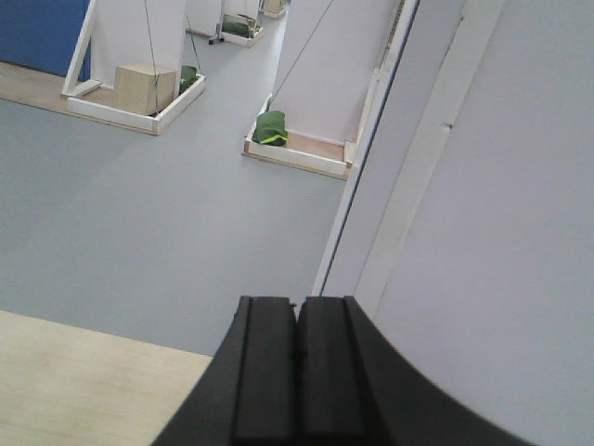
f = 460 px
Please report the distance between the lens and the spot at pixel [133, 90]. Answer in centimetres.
about 262.3 cm

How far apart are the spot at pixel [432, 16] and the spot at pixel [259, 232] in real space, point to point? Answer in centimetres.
about 171.5 cm

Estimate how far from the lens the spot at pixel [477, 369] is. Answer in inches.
about 21.2 in

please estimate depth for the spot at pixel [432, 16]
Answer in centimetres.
about 36.1 cm

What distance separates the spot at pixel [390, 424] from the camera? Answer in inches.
about 2.7 in

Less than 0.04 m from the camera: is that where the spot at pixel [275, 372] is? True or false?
false

